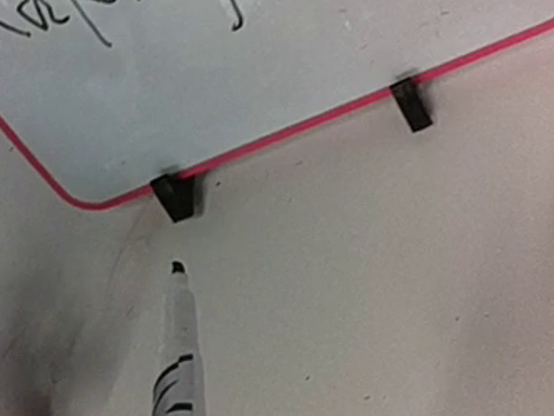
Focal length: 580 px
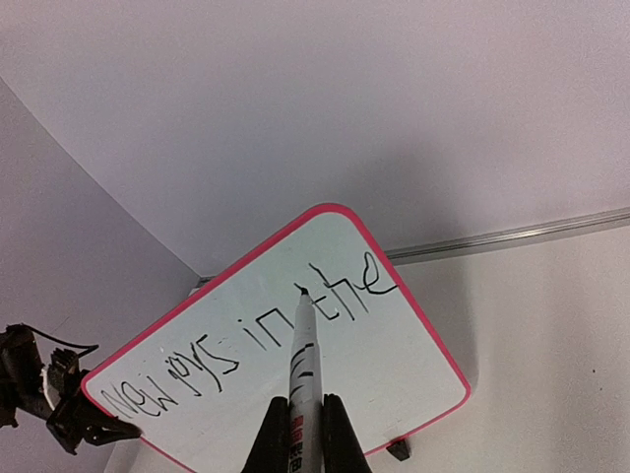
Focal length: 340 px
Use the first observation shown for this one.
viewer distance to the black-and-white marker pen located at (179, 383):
0.106 m
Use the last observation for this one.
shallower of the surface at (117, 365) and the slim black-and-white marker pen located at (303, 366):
The slim black-and-white marker pen located at (303, 366)
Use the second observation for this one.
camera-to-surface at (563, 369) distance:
0.283 m
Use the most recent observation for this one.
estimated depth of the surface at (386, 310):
0.267 m
